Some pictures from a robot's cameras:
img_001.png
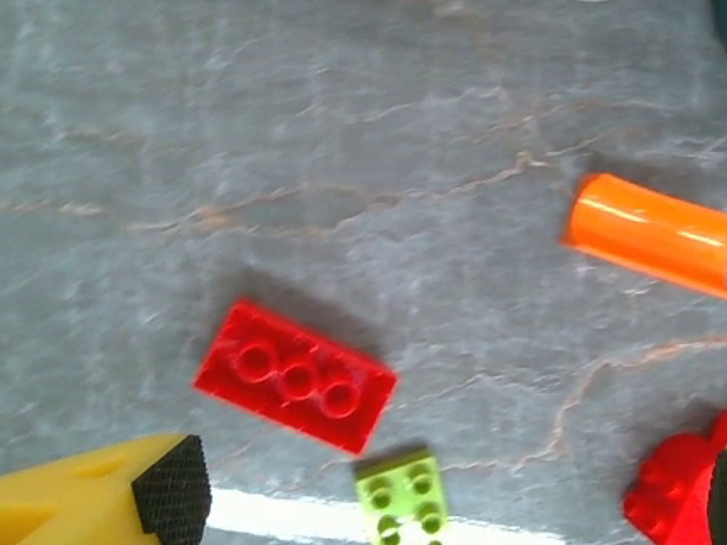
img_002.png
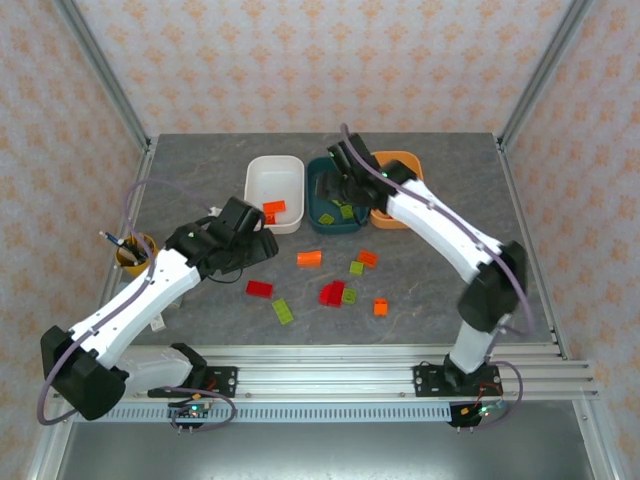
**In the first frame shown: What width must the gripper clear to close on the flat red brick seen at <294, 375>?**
about 0.034m

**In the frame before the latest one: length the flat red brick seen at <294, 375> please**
about 0.063m

